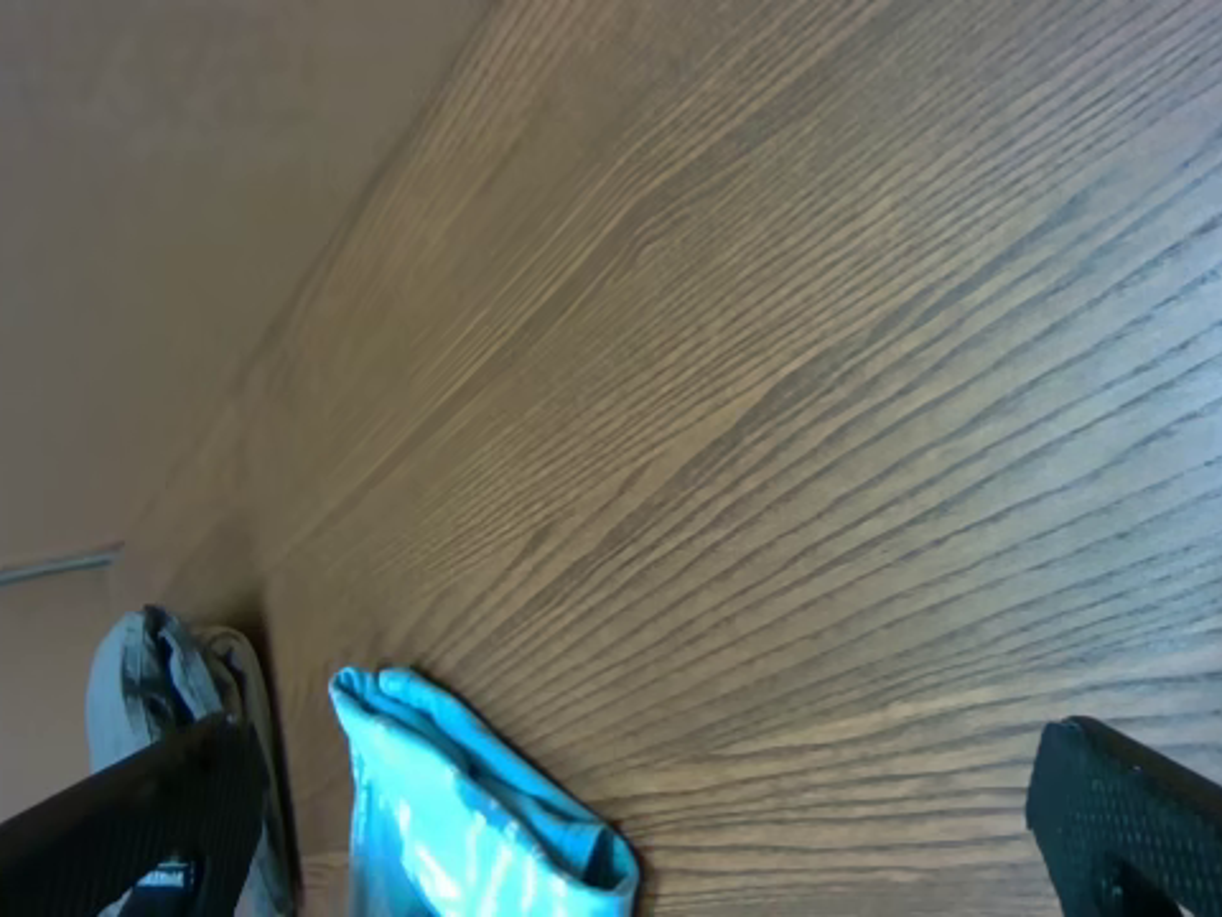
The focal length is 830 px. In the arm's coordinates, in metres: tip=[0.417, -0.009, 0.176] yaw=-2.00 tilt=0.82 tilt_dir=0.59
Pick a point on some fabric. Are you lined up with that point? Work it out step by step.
Fabric: at (477, 841)
Going straight down, the gripper lands at: (1098, 566)
Gap right in the image: about -0.266 m
Gap up in the image: about -0.167 m
Image right, in the arm's axes = (cos(yaw), sin(yaw)) = (cos(-2.00), sin(-2.00)) = (-0.416, -0.909)
Image up, in the arm's axes = (-sin(yaw), cos(yaw)) = (0.909, -0.416)
Move = gap right * image right + gap up * image up = -0.266 * (-0.416, -0.909) + (-0.167) * (0.909, -0.416) = (-0.041, 0.311) m
Target = tip + move = (0.417, -0.009) + (-0.041, 0.311) = (0.376, 0.302) m
Distance to move = sqrt((-0.041)^2 + 0.311^2) = 0.314 m
Lined up (within 0.02 m)? 0.314 >= 0.02, so no
